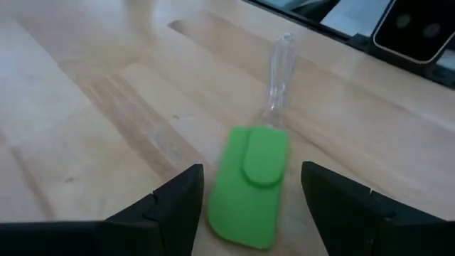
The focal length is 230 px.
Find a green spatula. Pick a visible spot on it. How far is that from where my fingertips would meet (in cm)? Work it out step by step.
Where the fingertips would meet: at (250, 170), depth ~ 11.0 cm
Green spatula: at (244, 201), depth ~ 11.0 cm
Ahead = object depth - fingertip depth = 11.0 - 11.0 = 0.0 cm
Right of the fingertips ~ -0.3 cm
Down from the fingertips ~ 1.5 cm
Straight-line distance = sqrt(ahead**2 + right**2 + down**2) = sqrt(0.0**2 + (-0.3)**2 + 1.5**2) = 1.5 cm
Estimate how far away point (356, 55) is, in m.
0.199
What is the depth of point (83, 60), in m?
0.186
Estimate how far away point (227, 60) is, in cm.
18.9
